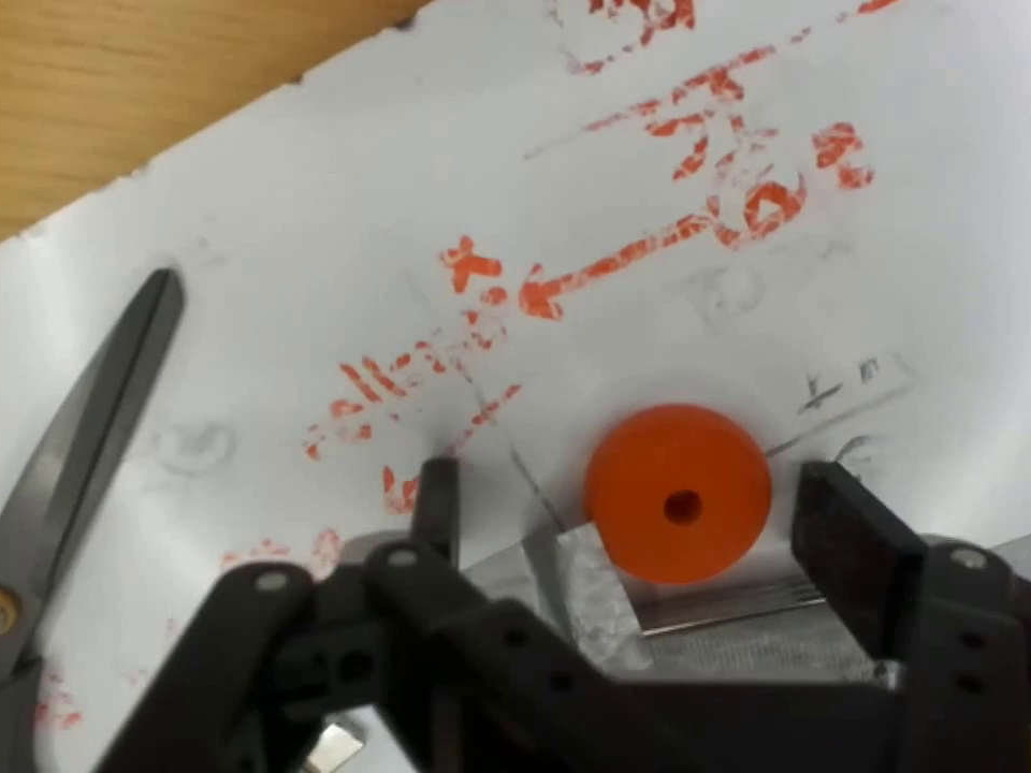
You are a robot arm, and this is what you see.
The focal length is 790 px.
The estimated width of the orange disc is 3.5cm.
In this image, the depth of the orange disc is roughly 15.4cm.
